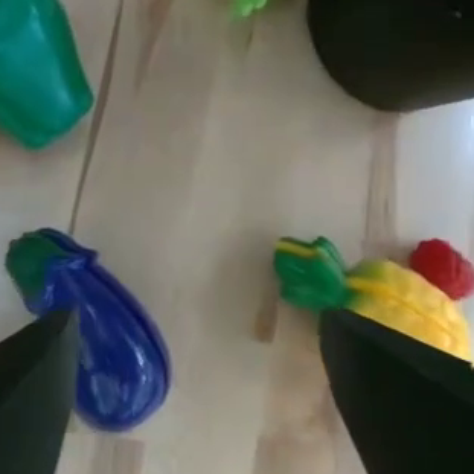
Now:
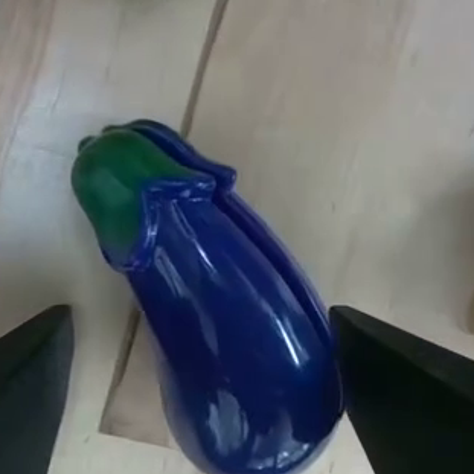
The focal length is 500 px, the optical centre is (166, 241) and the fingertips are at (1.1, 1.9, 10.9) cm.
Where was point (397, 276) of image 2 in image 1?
[208, 309]
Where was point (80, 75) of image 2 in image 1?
[7, 204]
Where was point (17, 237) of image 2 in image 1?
out of view
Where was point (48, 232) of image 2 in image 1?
out of view
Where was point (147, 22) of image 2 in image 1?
[45, 173]
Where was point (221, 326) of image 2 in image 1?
[96, 341]
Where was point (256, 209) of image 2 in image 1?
[112, 271]
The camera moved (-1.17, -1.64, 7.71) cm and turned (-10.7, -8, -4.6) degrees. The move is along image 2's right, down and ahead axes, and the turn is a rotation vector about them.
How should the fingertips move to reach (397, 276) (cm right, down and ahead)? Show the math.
In image 1: (208, 309)
Lens distortion: small
With the camera's turn undone = (208, 309) rotated by (10.7, 8, 4.6) degrees = (277, 222)
Shift in x = 277 - 397 = -120 px
Pixels from centre = 277 - 166 = 111 px
Depth = (focal length * move right - pixels from centre * move ahead) / shift = (500 * (-1.17) - 111 * 7.71) / (-120) = (-585 - 855.81) / (-120) = -1440.81 / (-120) = 12.0 cm
Right of the camera = (x - centre x) * depth / focal length = (397 - 166) * 12.0 / 500 = 5.5 cm
Down from the camera = (y - centre y) * depth / focal length = (276 - 241) * 12.0 / 500 = 0.8 cm
From the fingertips = (right, down, depth) - fingertips = (5.5, 0.8, 12.0) - (1.1, 1.9, 10.9) = (4.4, -1.1, 1.1) cm
If I closed now, would that point be between the fingertips? maybe
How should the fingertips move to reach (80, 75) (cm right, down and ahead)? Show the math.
In image 1: (7, 204)
Lens distortion: small
With the camera's turn undone = (7, 204) rotated by (10.7, 8, 4.6) degrees = (84, 100)
Shift in y = 100 - 75 = 25 px
Pixels from centre = 100 - 241 = -141 px
Depth = (focal length * move down - pixels from centre * move ahead) / shift = (500 * (-1.64) - (-141) * 7.71) / 25 = (-820 - (-1087.11)) / 25 = 267.11 / 25 = 10.7 cm
Right of the camera = (x - centre x) * depth / focal length = (80 - 166) * 10.7 / 500 = -1.8 cm
Down from the camera = (y - centre y) * depth / focal length = (75 - 241) * 10.7 / 500 = -3.6 cm
From the fingertips = (right, down, depth) - fingertips = (-1.8, -3.6, 10.7) - (1.1, 1.9, 10.9) = (-2.9, -5.5, -0.2) cm
If I closed now, would that point be between the fingertips? no
